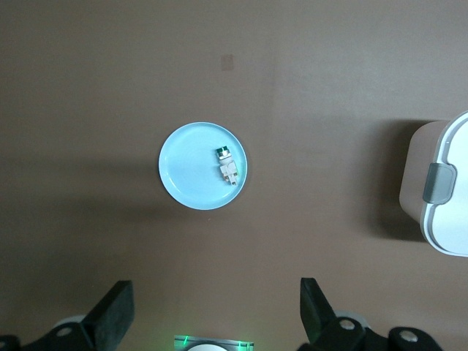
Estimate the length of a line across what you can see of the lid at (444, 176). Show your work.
Physical size: about 20.0 cm
Edge pixels: (444, 129), (444, 252)
Size in pixels = 252 - 129 = 123 px
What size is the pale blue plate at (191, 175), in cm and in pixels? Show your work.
Physical size: about 18.3 cm
Edge pixels: (202, 122), (202, 209)
Size in pixels = 209 - 122 = 87 px
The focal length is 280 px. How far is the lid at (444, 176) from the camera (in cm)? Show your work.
Depth = focal length * physical size / size in pixels = 280 * 20.0 / 123 = 45.5 cm
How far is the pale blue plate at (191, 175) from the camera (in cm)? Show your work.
Depth = focal length * physical size / size in pixels = 280 * 18.3 / 87 = 58.9 cm
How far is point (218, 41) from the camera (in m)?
0.548
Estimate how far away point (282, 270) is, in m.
0.645
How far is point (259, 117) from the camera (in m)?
0.575
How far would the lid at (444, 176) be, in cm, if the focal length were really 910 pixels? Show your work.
Depth = focal length * physical size / size in pixels = 910 * 20.0 / 123 = 148.0 cm
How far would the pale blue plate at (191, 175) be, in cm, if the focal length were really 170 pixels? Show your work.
Depth = focal length * physical size / size in pixels = 170 * 18.3 / 87 = 35.8 cm
